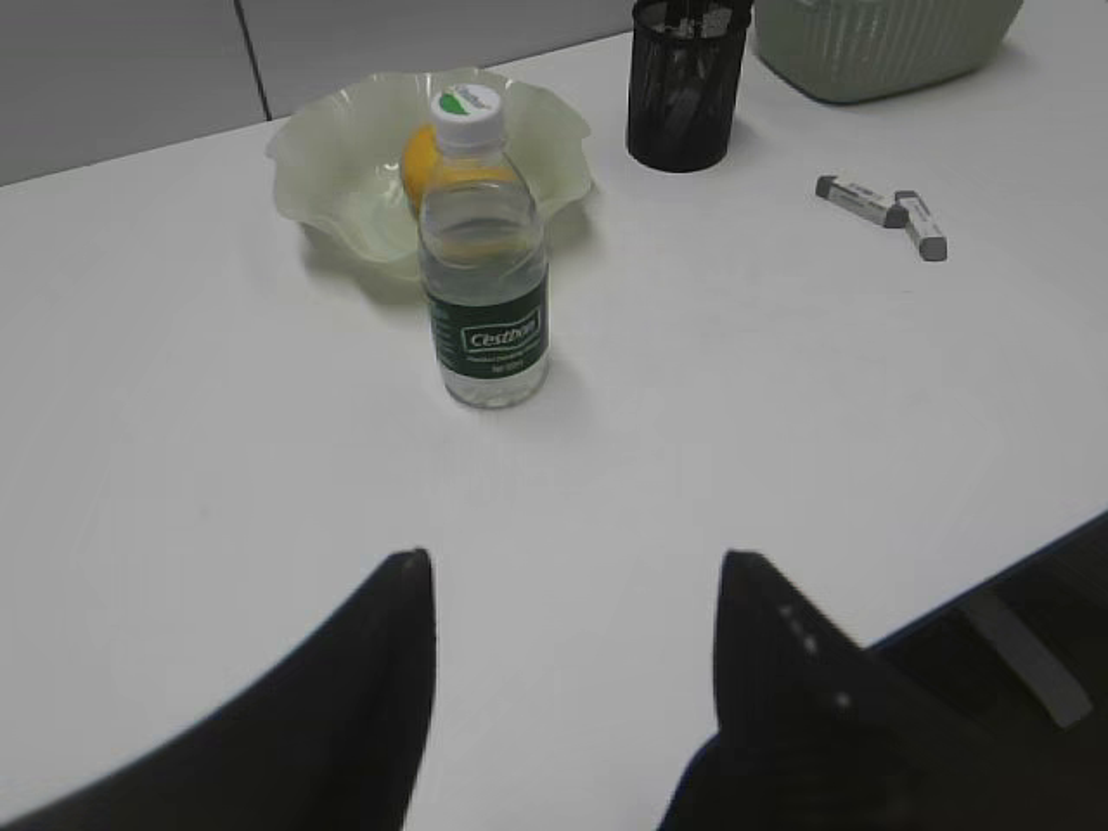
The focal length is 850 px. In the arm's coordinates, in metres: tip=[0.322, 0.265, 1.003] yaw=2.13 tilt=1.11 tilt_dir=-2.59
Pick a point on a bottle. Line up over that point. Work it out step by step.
Bottle: at (482, 243)
Where the gripper would land: below the image
Offset right in the image ≈ -0.035 m
Offset up in the image ≈ 0.257 m
Image right, in the arm's axes = (cos(yaw), sin(yaw)) = (cos(2.13), sin(2.13)) = (-0.531, 0.848)
Image up, in the arm's axes = (-sin(yaw), cos(yaw)) = (-0.848, -0.531)
Move = offset right × image right + offset up × image up = -0.035 × (-0.531, 0.848) + 0.257 × (-0.848, -0.531) = (-0.199, -0.166) m
Target = tip + move = (0.322, 0.265) + (-0.199, -0.166) = (0.123, 0.099) m
Distance to move = √((-0.199)² + (-0.166)²) = 0.259 m
Lined up before the move (within 0.02 m)? 0.259 ≥ 0.02, so no
